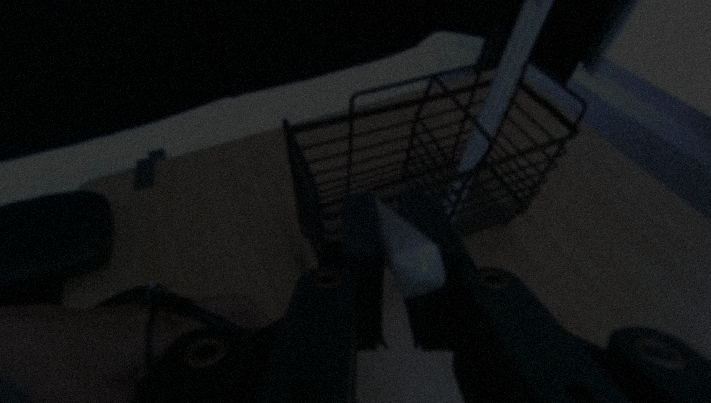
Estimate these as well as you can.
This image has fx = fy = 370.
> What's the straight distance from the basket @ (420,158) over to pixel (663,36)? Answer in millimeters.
1614
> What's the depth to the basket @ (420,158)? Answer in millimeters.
406
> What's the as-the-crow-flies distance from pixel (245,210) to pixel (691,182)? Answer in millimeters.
1552
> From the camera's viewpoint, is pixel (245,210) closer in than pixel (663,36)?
Yes.
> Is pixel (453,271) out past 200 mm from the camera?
No.
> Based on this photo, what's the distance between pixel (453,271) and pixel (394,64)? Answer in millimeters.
1559
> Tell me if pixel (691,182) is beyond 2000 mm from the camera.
No.
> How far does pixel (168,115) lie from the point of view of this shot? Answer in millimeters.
1155
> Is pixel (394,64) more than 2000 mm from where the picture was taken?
No.
